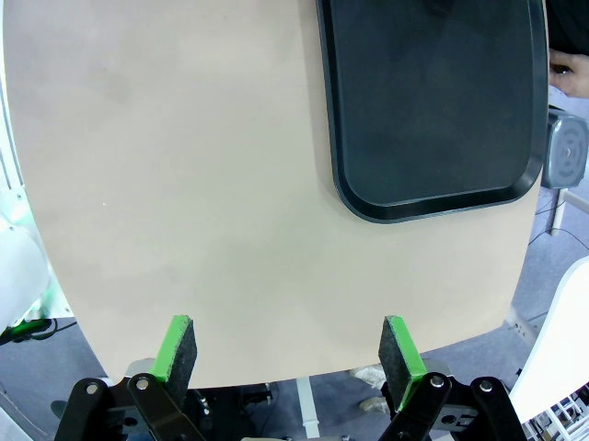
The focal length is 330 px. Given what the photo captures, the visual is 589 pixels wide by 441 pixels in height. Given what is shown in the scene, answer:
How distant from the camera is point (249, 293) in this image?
13.74 inches

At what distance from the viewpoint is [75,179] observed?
272 mm

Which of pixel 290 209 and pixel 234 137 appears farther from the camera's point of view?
pixel 290 209

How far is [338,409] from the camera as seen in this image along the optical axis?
71.18 inches

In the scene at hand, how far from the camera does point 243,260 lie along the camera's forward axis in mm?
331

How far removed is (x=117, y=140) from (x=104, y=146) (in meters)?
0.01

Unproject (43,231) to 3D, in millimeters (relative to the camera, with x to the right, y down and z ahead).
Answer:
(-274, 3, 287)

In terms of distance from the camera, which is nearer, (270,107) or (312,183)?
(270,107)

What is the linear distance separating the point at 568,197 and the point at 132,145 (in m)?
1.90

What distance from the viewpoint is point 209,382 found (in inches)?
15.89

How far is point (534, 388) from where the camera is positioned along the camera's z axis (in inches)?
23.34

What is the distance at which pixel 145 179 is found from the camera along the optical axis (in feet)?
0.93

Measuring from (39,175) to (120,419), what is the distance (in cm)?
29.9

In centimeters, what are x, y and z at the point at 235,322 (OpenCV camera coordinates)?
(-6.9, 10.6, 36.3)

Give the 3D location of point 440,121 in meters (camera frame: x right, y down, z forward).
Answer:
(0.141, -0.105, 0.291)

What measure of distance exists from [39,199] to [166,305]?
0.18m

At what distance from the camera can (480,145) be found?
1.006 ft

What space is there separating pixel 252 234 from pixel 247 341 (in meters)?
0.14

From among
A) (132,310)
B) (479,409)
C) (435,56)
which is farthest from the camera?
(132,310)

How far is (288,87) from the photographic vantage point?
267mm

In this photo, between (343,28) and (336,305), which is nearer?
(343,28)

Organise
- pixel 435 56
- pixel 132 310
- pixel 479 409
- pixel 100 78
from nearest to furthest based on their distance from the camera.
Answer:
pixel 479 409 → pixel 100 78 → pixel 435 56 → pixel 132 310
